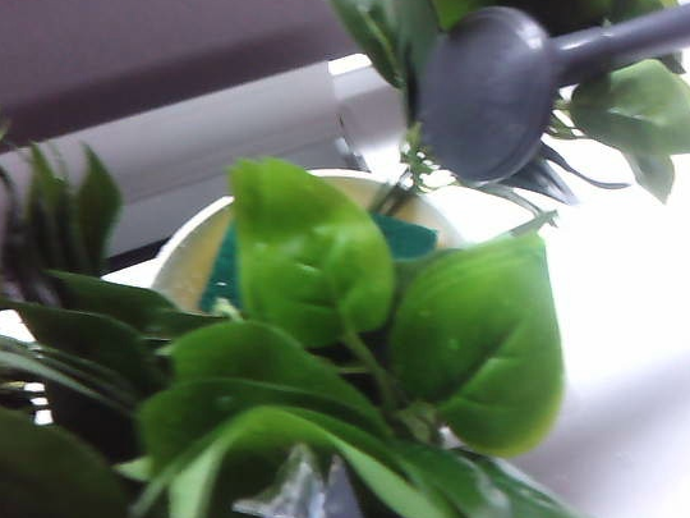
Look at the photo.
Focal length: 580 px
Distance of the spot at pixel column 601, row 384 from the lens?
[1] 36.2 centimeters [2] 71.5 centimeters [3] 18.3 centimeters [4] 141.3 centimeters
1
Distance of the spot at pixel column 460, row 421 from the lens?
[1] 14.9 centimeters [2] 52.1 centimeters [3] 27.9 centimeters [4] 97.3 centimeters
1
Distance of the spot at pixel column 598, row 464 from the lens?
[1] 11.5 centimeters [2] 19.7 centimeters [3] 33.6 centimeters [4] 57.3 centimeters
3
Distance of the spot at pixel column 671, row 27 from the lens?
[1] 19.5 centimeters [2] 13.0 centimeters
1
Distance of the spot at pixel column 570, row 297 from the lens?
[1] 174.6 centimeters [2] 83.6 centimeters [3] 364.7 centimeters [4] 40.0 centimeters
4
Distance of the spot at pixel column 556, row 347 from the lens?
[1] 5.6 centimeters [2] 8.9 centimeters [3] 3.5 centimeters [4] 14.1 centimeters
4
